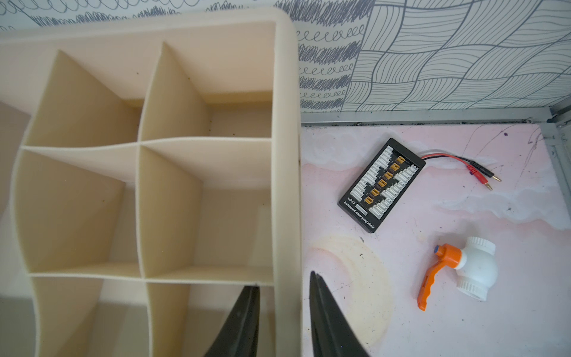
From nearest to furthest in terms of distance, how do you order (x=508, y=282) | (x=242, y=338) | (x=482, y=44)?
1. (x=242, y=338)
2. (x=482, y=44)
3. (x=508, y=282)

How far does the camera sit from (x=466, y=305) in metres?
0.286

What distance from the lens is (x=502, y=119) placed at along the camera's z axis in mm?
363

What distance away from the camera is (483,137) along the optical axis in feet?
1.141

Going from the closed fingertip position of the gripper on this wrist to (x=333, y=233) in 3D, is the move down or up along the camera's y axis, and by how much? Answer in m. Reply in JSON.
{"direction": "down", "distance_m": 0.039}

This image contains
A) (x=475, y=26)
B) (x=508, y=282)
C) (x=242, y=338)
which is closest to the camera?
(x=242, y=338)

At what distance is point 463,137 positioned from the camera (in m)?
0.351

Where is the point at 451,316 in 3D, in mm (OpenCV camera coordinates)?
(241, 187, 285)

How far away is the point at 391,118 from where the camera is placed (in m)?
0.388

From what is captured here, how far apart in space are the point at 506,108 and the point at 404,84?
0.719 feet

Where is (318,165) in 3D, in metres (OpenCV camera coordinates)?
(0.066, -0.017, 0.363)

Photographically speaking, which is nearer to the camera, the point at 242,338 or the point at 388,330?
the point at 242,338

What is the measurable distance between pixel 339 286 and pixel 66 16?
1.616 ft

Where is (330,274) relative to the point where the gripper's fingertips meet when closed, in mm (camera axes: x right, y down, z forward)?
(74, 94, 219)

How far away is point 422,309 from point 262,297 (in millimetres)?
275

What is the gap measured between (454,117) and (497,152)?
0.086 metres

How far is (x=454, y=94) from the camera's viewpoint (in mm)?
345

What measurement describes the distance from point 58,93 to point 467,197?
0.484 m

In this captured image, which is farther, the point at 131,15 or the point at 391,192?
the point at 391,192

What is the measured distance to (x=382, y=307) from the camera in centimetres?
29.6

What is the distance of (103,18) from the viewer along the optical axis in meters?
0.245

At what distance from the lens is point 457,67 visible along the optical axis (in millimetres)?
291

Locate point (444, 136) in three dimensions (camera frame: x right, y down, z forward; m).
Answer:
(0.288, -0.063, 0.354)

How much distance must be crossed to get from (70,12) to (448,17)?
44.3 centimetres

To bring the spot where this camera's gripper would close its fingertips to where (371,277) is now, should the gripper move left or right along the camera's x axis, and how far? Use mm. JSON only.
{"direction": "right", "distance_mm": 137}

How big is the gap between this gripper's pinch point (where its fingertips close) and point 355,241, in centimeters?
26.1

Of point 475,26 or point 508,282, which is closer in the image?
point 475,26
